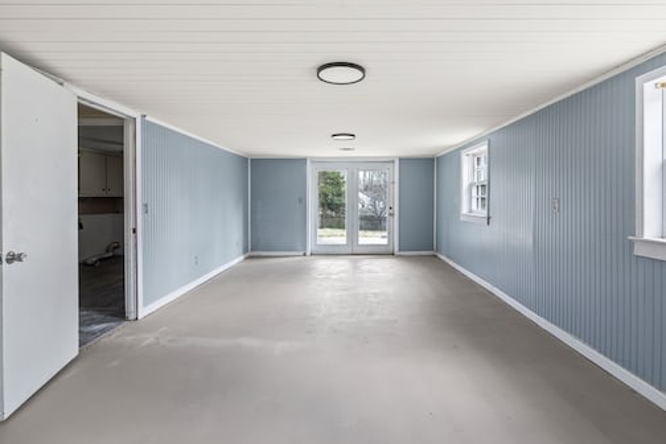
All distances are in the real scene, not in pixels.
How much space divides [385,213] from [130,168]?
5.19 metres

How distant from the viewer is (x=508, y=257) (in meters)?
4.17

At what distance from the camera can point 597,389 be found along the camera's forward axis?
2.27 m

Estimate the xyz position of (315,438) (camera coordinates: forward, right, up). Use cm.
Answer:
(188, -9, -108)

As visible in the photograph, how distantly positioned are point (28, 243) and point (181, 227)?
98.4 inches

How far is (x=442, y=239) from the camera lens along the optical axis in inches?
280

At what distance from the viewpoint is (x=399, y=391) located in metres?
2.29

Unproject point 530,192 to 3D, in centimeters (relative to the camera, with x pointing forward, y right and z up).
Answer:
(359, 201, 31)

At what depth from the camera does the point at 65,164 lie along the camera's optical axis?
2.63m

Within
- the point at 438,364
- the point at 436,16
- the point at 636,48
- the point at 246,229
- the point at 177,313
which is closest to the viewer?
the point at 436,16

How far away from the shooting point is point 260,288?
4967 millimetres

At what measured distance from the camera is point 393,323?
354cm

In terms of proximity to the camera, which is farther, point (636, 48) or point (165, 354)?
point (165, 354)

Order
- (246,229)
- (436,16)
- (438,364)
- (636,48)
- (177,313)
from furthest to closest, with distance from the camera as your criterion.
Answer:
(246,229) > (177,313) > (438,364) > (636,48) > (436,16)

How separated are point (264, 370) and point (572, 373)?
2.14m

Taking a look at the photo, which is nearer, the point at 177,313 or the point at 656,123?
the point at 656,123

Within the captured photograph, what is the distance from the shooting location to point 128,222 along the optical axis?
3684 millimetres

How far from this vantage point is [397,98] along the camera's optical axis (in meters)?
3.11

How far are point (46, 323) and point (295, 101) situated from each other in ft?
7.97

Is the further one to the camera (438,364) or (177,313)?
(177,313)

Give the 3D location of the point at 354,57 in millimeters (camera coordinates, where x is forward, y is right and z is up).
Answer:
(2205, 138, 1027)

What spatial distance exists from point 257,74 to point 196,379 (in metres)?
2.13

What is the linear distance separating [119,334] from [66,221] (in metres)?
1.22
